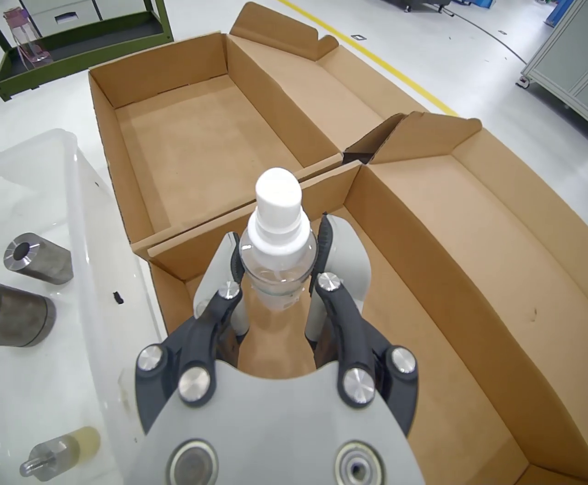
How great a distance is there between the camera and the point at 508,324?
15.2cm

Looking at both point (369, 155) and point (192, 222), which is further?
point (369, 155)

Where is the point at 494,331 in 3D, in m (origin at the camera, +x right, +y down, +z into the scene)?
(0.163, 0.077, 0.160)

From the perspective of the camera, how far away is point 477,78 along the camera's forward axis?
160.0cm

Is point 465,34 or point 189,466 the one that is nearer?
point 189,466

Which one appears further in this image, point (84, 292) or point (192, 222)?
point (192, 222)

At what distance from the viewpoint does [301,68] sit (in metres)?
0.358

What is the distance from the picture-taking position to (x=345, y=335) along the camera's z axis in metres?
0.070

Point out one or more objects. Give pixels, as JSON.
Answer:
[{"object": "small clear bottle", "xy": [278, 229]}]

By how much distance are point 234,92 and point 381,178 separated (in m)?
0.303

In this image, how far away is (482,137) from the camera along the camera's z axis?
295 millimetres

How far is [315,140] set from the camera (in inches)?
9.80

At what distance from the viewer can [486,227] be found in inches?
8.59

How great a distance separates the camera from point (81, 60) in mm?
723

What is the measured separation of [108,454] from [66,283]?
16.8 cm

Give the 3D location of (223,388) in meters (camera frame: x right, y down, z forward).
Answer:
(-0.017, 0.041, 0.057)

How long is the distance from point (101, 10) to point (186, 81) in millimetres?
1636

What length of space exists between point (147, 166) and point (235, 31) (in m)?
0.261
